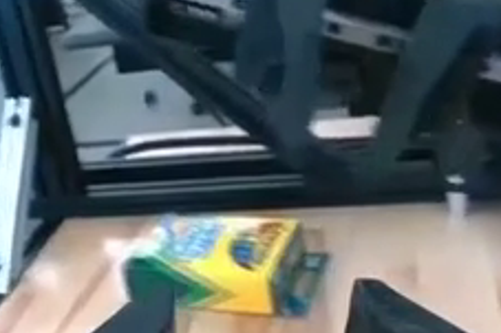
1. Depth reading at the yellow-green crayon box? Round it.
About 17 in.
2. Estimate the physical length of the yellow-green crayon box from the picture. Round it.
About 5 in.
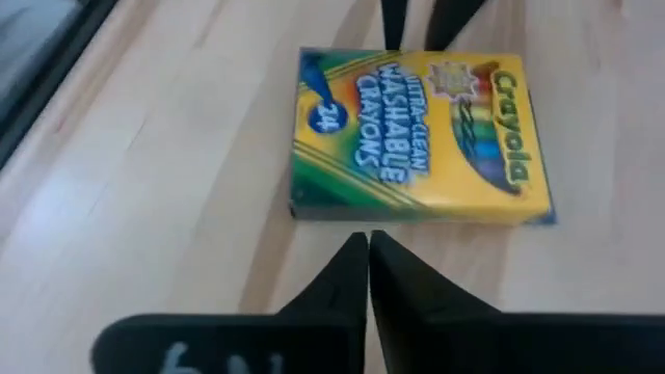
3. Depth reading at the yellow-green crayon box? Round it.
About 5 in.
